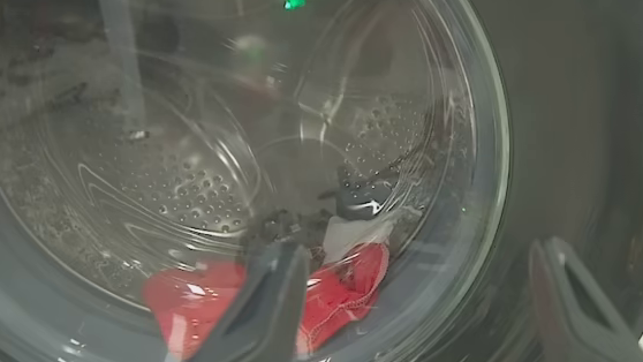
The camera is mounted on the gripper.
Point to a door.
590,108
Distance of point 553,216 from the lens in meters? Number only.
0.280
